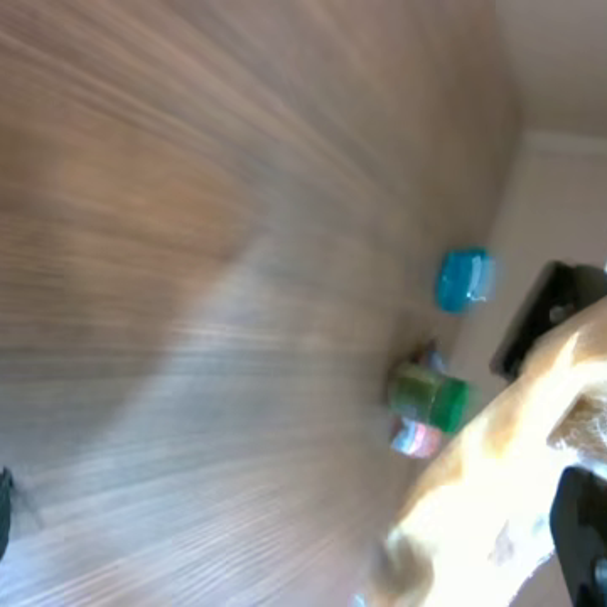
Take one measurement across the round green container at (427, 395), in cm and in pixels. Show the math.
Actual size ≈ 5.5 cm
Opposite edges: (419, 420), (436, 373)
Apparent size = √((436 − 419)² + (420 − 373)²) = 50 px
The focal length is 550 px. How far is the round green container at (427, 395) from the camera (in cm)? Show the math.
Depth = focal length × actual size ÷ apparent size = 550 × 5.5 ÷ 50 = 60.5 cm
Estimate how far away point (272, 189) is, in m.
0.332
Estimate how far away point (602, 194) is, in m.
0.796
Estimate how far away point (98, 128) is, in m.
0.222
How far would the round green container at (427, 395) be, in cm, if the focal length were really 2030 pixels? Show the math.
Depth = focal length × actual size ÷ apparent size = 2030 × 5.5 ÷ 50 = 223.3 cm
